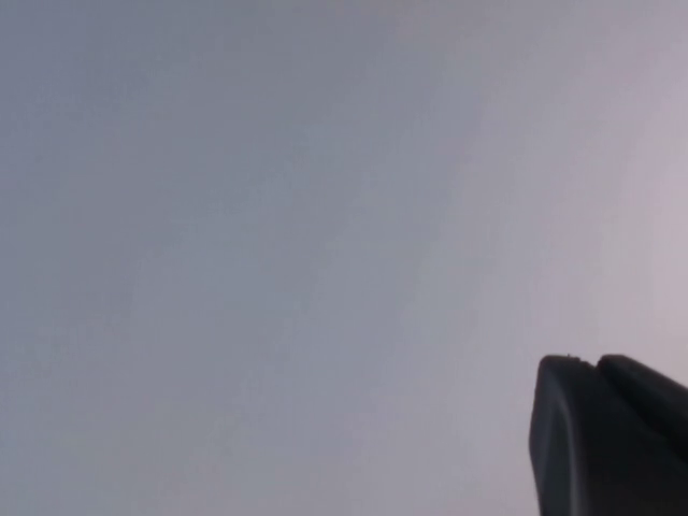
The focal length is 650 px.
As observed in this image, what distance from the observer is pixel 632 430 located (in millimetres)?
86

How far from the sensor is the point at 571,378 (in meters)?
0.101

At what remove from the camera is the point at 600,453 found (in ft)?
0.265

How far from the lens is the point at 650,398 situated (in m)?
0.094

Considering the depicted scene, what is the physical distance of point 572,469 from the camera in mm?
77

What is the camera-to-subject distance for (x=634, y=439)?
84 millimetres

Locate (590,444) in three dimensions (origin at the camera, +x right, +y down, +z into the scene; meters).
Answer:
(0.032, 0.023, 0.083)

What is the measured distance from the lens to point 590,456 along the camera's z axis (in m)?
0.081

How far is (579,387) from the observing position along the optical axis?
97mm

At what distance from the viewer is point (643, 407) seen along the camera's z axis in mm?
96
